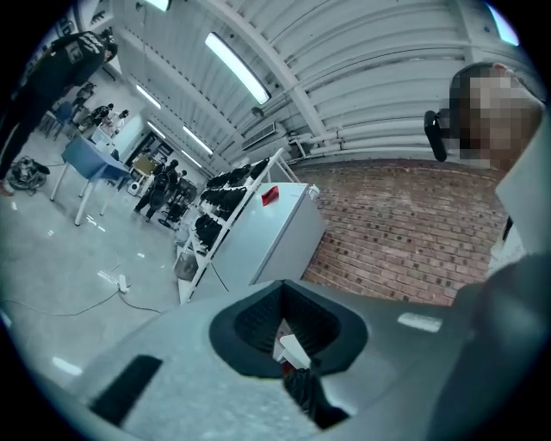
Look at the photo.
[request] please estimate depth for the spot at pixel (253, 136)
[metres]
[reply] Approximately 2.35 meters
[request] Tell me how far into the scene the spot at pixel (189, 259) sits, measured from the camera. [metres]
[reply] Approximately 1.37 meters
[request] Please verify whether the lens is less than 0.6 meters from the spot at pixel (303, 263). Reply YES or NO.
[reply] NO
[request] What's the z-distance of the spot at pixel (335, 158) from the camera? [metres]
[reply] Approximately 1.75 meters
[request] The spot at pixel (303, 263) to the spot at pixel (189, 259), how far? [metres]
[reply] Approximately 1.35 meters
